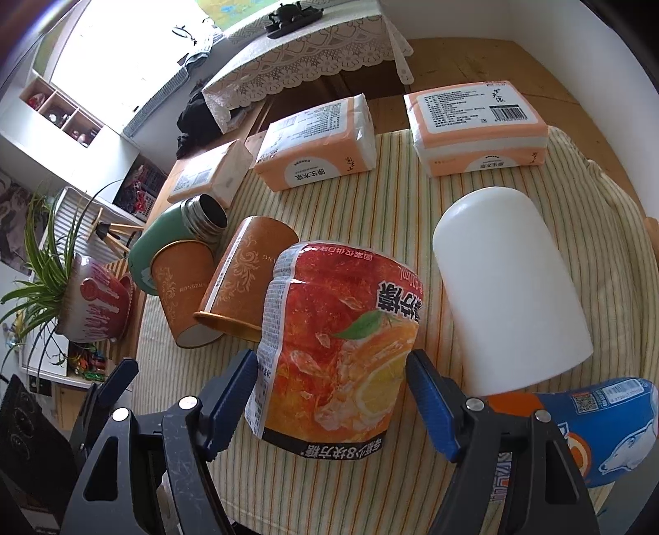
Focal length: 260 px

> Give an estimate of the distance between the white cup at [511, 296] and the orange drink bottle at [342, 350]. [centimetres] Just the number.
7.5
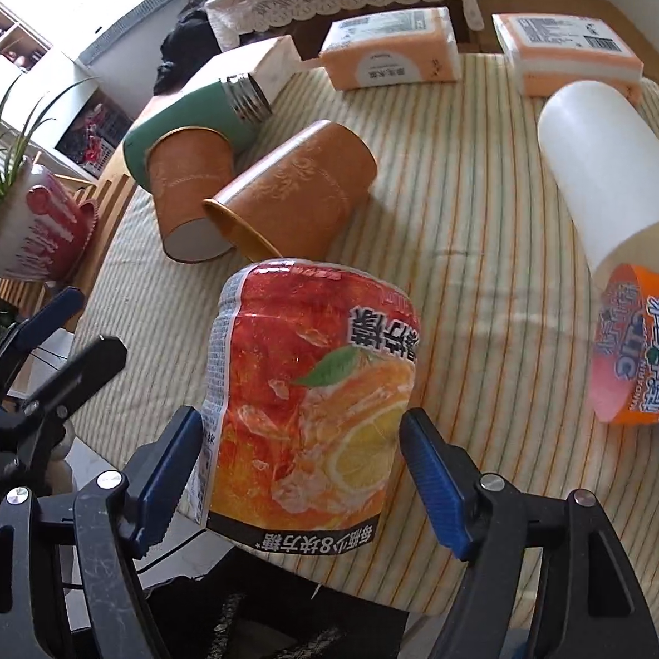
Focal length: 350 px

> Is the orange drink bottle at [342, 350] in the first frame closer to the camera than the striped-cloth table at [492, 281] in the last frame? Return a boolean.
true
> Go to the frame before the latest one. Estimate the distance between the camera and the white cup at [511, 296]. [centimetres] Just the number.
8.8
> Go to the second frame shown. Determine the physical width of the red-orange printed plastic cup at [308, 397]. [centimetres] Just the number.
6.7
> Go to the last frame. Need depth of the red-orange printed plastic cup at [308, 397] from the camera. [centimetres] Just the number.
10.0
